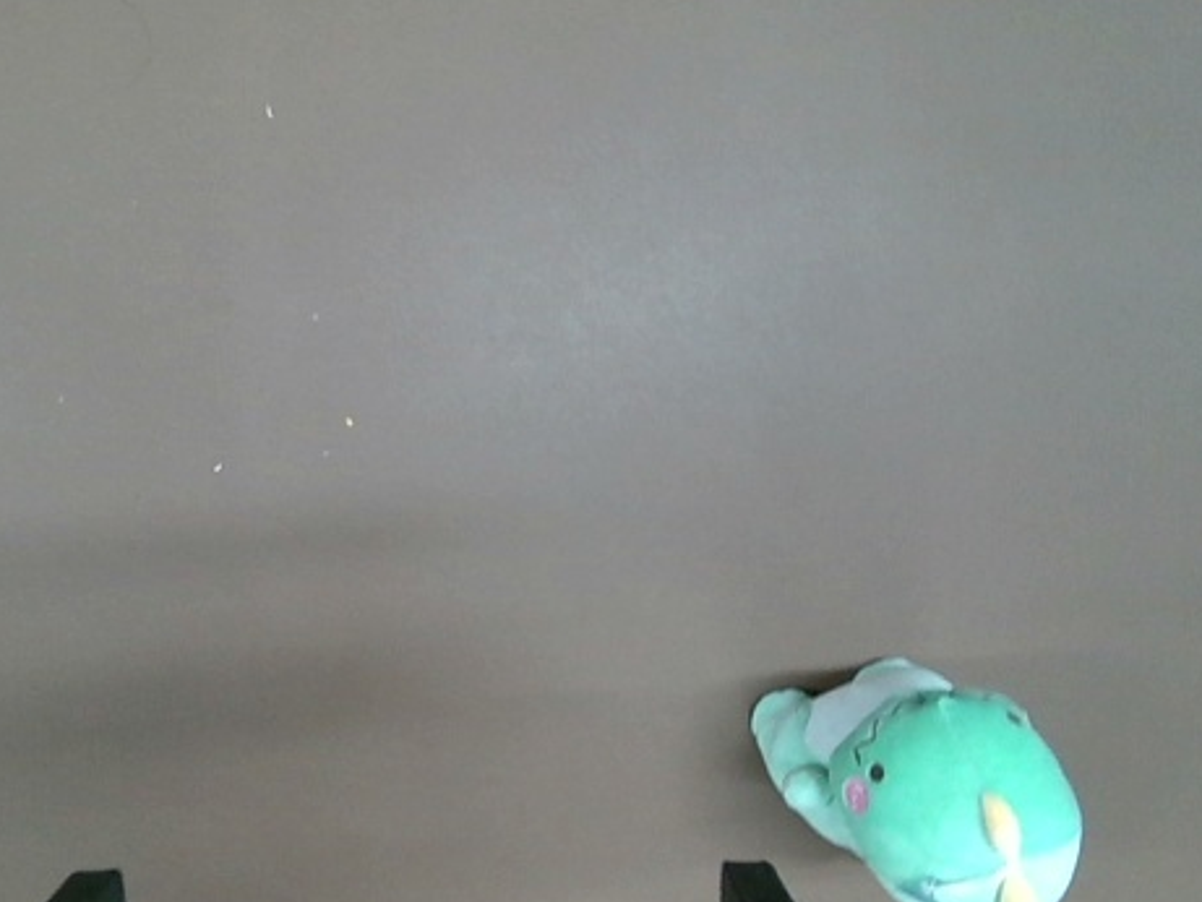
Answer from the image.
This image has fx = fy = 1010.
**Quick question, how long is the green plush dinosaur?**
15.0 cm

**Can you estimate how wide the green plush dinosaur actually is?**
10.0 cm

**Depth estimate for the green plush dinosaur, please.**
43.9 cm

